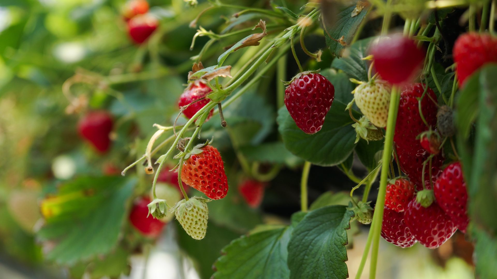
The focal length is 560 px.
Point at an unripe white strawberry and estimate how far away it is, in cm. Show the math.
Position in the image: (373, 101)
Endpoints: (368, 81), (380, 126)
Size in the image = √((380 − 368)² + (126 − 81)²) = 47 px
Real size ≈ 2.6 cm
Depth = focal length × real size / size in the image = 560 × 2.6 / 47 = 31.0 cm
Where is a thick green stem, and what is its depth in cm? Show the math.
Position in the image: (384, 178)
Endpoints: (371, 278), (394, 86)
Size in the image = √((394 − 371)² + (278 − 86)²) = 193 px
Real size ≈ 10.5 cm
Depth = focal length × real size / size in the image = 560 × 10.5 / 193 = 30.5 cm
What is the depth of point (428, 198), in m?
0.31
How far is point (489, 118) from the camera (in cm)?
23.1
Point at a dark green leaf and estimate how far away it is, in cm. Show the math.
Position in the image: (322, 140)
Endpoints: (281, 135), (355, 139)
Size in the image = √((355 − 281)² + (139 − 135)²) = 74 px
Real size ≈ 5.0 cm
Depth = focal length × real size / size in the image = 560 × 5.0 / 74 = 37.8 cm
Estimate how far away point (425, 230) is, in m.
0.32
